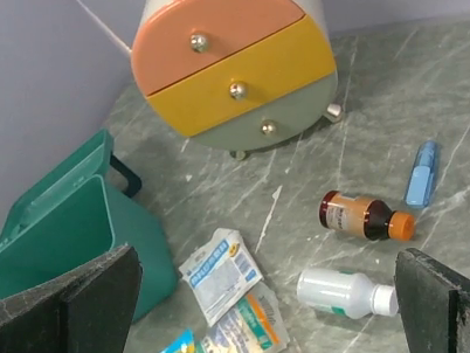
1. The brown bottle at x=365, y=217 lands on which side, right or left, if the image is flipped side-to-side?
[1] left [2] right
1
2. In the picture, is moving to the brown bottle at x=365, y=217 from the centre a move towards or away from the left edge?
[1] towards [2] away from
2
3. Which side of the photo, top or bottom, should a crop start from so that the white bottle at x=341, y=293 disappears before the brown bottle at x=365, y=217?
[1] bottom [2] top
1
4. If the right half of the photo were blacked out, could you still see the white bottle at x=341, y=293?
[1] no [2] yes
1
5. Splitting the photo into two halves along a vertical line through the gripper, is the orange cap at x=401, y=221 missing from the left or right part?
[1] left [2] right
1
